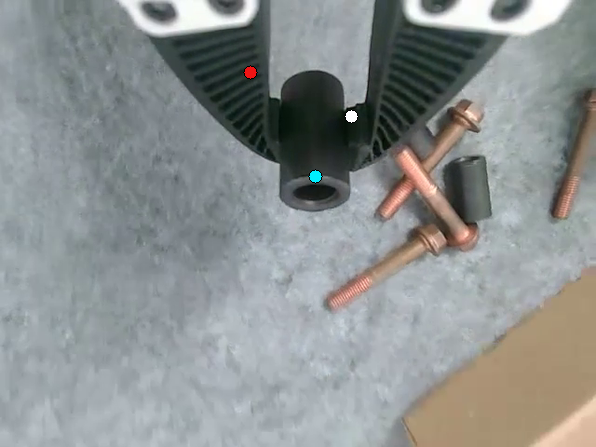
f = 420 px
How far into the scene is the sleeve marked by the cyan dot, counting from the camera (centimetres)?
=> 11.2 centimetres
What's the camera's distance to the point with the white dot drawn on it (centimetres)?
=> 12.1 centimetres
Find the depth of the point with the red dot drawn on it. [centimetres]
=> 9.2 centimetres
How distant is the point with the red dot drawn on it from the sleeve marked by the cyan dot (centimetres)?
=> 3.2 centimetres
